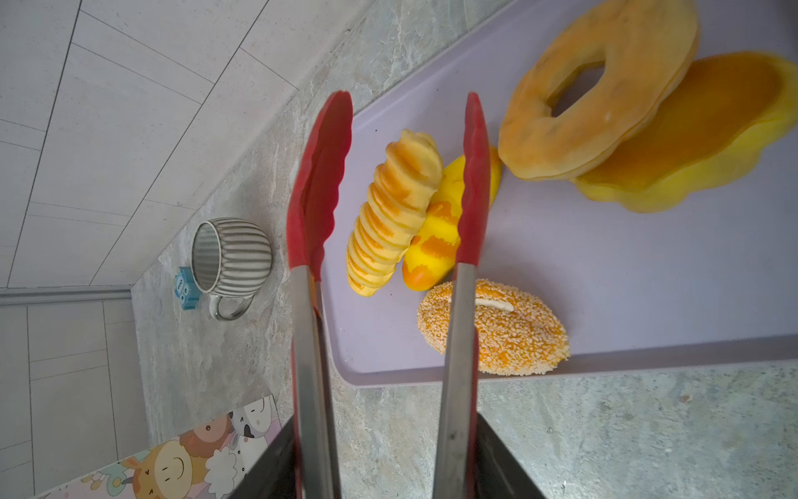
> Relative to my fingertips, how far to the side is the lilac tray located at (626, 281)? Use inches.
6.6 to the right
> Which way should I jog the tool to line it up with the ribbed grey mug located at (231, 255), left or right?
left
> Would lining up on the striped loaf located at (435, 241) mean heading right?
yes
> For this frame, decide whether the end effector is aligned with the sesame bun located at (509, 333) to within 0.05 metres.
no
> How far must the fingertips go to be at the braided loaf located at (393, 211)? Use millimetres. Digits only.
148
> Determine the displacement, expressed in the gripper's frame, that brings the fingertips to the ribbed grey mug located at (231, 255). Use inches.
7.2 to the left, 2.0 down, 10.0 forward
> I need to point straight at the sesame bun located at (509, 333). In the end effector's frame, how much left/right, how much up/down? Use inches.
3.3 to the right, 1.2 down
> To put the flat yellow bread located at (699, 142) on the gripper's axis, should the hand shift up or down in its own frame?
up
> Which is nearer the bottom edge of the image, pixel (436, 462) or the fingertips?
pixel (436, 462)
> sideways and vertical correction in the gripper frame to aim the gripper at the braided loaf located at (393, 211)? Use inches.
0.4 to the right, 1.1 up
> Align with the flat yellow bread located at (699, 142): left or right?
right
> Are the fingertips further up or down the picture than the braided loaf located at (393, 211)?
down
